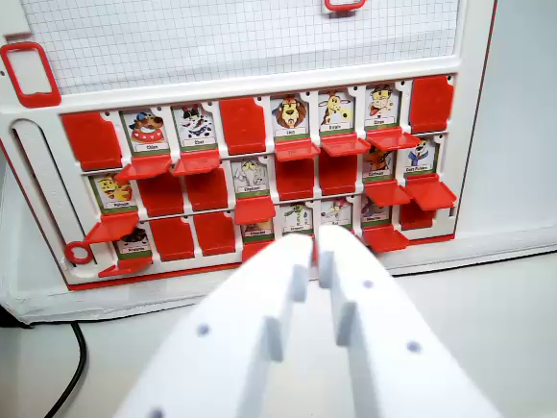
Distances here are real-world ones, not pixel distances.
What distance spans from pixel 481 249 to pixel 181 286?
0.257m

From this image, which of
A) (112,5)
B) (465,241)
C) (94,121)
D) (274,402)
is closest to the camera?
(112,5)

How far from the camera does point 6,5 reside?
0.566 ft

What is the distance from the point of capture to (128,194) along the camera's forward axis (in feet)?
0.780

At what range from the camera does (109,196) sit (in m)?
0.237

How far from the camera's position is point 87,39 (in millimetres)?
188

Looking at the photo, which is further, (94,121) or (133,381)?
(133,381)

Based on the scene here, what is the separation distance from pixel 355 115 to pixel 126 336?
0.815 ft

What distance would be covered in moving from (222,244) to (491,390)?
237mm

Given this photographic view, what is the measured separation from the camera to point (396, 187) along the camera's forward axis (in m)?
0.247

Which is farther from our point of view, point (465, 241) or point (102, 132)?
point (465, 241)

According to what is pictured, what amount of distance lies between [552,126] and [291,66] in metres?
0.269

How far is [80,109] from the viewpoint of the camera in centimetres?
20.3

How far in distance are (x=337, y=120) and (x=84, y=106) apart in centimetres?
16.2

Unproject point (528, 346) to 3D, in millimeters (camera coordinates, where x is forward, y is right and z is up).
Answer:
(273, 203, -112)

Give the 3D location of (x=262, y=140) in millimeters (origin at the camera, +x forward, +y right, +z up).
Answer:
(227, -11, 47)

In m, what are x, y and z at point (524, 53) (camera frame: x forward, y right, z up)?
(0.295, 0.221, 0.140)

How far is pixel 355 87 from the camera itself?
0.724ft

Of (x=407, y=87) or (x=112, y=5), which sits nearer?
(x=112, y=5)

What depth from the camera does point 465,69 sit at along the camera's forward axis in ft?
0.720

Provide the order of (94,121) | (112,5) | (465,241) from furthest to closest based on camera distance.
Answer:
(465,241), (94,121), (112,5)

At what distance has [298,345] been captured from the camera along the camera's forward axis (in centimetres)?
27.6

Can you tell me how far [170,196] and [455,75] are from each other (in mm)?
212
